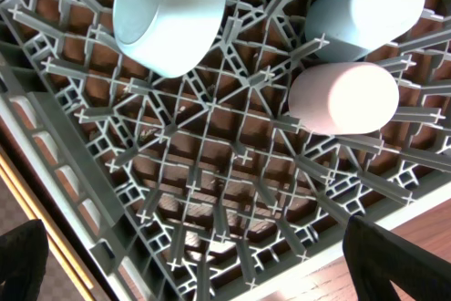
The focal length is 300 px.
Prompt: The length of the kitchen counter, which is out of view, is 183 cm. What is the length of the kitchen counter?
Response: 183 cm

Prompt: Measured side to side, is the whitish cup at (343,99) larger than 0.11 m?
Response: no

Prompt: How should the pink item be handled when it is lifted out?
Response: Grip it gently and lift it clear of the prongs

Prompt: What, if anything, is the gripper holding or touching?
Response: The gripper does not appear to be holding or touching anything.

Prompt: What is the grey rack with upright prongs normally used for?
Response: Holding dishes, such as cups

